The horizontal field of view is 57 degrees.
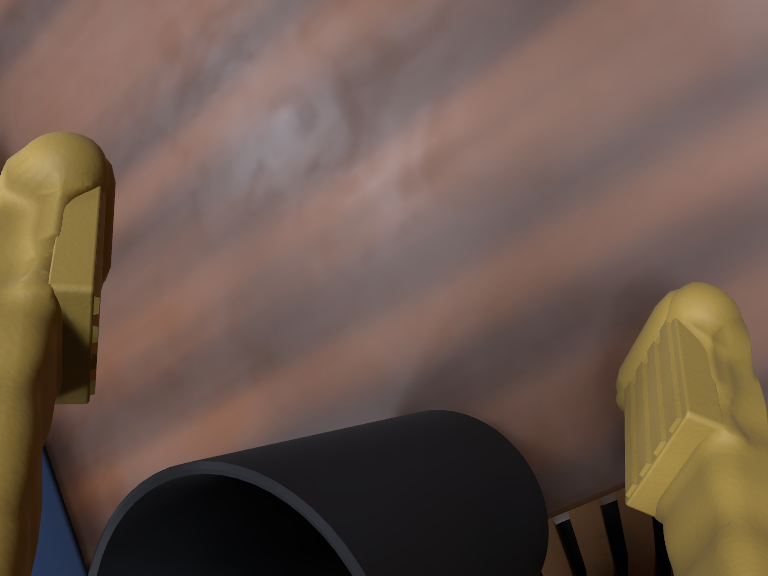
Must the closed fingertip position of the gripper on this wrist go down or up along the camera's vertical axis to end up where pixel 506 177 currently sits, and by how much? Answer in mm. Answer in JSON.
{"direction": "up", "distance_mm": 26}

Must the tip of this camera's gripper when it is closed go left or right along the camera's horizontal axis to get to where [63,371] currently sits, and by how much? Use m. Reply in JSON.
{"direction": "left", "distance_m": 0.046}

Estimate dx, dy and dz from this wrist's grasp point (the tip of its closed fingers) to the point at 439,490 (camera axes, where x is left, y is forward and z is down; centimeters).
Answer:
(-1.0, -0.2, 4.1)

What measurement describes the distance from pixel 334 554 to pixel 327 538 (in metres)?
0.09

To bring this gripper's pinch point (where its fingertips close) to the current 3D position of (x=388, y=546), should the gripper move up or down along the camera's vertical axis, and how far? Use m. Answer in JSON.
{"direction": "down", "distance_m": 0.043}

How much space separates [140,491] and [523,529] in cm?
8.3

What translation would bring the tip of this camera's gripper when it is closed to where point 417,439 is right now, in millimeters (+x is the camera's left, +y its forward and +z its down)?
(-6, 16, 35)

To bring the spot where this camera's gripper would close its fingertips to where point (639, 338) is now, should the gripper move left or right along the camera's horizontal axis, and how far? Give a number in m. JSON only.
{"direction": "right", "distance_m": 0.049}

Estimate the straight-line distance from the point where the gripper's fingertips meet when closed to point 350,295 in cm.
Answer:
7.2

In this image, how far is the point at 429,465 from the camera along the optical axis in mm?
141

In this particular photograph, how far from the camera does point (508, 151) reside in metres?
0.18

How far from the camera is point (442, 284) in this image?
0.19 metres

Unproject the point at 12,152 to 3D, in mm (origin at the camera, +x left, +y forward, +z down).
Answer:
(148, 282, -54)

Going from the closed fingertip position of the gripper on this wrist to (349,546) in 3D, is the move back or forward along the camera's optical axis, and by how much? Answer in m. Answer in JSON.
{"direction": "back", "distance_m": 0.034}

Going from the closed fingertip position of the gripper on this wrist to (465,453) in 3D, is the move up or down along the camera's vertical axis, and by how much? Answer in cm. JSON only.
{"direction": "down", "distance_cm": 3.9}

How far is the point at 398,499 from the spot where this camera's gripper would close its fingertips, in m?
0.04

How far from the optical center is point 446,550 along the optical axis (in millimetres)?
122

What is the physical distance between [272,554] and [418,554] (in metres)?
0.07

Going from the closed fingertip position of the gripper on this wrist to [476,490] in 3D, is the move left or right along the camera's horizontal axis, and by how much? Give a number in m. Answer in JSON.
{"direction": "right", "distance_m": 0.018}

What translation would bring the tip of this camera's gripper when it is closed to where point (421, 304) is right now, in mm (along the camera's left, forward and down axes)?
(-9, 60, 7)
